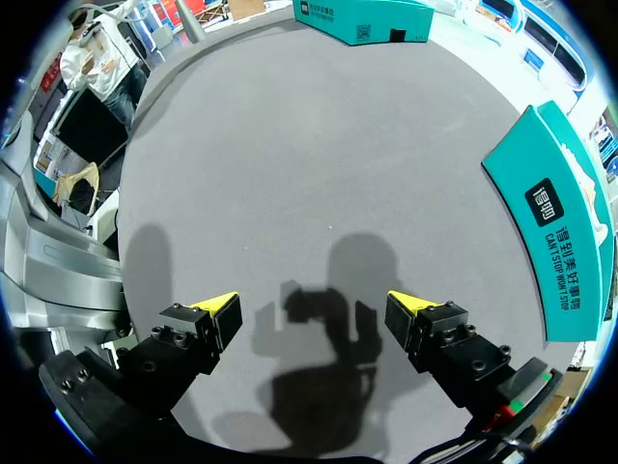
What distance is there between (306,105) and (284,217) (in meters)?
0.190

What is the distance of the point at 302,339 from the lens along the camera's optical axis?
19.0 cm

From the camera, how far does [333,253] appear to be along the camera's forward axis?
0.710 feet

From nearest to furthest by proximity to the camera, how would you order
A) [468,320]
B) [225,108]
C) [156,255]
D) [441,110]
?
1. [468,320]
2. [156,255]
3. [441,110]
4. [225,108]

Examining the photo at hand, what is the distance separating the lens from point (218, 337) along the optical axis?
7.5cm

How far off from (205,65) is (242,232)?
1.831 feet

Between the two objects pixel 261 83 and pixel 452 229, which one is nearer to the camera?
pixel 452 229

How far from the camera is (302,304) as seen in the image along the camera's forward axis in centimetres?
20.3

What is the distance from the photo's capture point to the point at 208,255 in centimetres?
22.8

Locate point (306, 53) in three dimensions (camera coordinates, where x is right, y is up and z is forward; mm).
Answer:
(-16, 391, 356)

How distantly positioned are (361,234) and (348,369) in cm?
15.1

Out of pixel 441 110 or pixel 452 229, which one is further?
pixel 441 110

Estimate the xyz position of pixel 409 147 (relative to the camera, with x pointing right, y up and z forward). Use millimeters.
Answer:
(134, 105, 250)

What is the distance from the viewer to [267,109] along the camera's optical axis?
0.973 feet

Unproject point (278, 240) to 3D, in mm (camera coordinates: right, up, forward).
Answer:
(-39, -20, 227)

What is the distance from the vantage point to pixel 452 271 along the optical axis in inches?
7.69

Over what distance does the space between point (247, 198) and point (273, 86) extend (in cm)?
23.6

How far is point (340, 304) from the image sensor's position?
19.9 cm

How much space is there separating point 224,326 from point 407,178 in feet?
0.807

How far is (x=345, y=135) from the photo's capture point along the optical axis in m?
0.264

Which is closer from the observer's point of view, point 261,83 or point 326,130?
point 326,130

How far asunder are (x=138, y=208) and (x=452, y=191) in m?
0.496

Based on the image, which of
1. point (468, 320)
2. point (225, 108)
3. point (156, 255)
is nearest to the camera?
point (468, 320)
